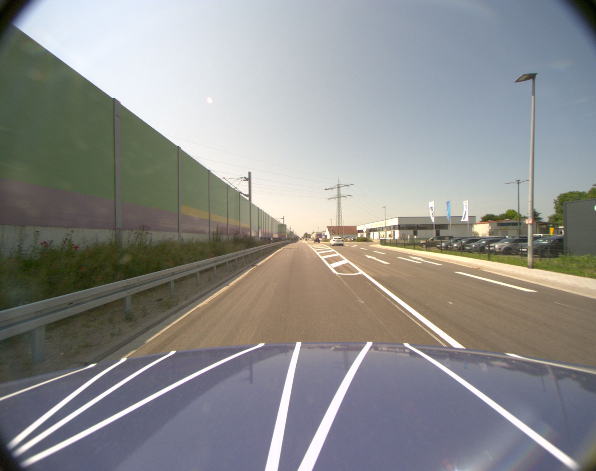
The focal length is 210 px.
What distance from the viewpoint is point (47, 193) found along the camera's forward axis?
532 centimetres

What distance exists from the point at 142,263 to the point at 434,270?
12617 mm

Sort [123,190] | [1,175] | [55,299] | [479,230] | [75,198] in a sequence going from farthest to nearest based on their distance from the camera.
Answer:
[479,230]
[123,190]
[75,198]
[1,175]
[55,299]

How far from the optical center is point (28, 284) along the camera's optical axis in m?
3.89

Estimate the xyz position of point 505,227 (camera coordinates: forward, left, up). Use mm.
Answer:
(69951, -68888, 3538)

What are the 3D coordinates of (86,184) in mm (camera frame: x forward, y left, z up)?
(6327, 6419, 1605)

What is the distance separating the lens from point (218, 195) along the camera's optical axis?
16321 millimetres

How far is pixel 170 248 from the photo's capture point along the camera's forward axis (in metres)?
8.67

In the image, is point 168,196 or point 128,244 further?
point 168,196

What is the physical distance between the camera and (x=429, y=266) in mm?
11902

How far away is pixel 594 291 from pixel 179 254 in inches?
535

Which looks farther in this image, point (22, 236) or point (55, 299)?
point (22, 236)

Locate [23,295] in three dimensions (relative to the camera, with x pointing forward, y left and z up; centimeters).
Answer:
(374, 493, -103)

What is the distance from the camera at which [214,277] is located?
7.92 meters

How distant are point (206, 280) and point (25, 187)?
201 inches

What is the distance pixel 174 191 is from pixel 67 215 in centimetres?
524

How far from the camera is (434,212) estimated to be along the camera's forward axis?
36.7 meters

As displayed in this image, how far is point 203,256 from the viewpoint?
34.1 feet

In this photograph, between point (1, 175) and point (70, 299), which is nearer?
point (70, 299)

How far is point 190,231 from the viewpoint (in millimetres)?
12306

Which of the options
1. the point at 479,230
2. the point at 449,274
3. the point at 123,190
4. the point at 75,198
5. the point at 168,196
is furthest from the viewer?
the point at 479,230

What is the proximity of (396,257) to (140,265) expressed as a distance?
17.2 m

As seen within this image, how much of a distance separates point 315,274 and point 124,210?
7.80 meters
